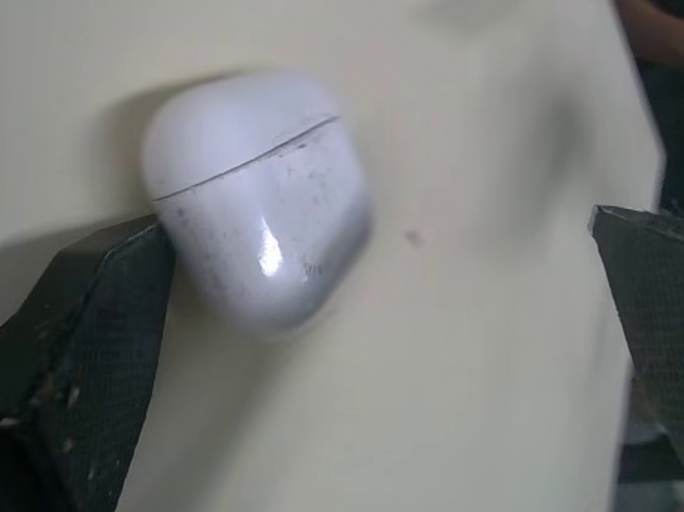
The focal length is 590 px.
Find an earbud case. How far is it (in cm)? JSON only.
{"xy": [256, 196], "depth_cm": 8.9}
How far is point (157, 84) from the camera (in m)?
0.108
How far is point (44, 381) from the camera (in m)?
0.058
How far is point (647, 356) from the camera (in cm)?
8.6
